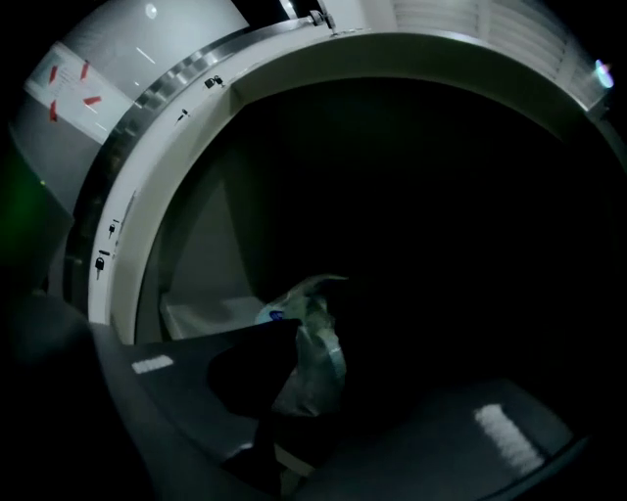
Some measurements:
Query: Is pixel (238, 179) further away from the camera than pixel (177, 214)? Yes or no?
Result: yes
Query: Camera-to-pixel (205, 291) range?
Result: About 0.141 m from the camera.
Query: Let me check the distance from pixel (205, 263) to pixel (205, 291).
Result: The distance is about 0.033 m.
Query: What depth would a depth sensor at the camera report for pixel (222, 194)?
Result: I'd estimate 0.128 m.
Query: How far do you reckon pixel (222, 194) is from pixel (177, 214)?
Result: Somewhere around 0.047 m.
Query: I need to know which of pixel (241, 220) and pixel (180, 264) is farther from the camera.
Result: It would be pixel (241, 220).
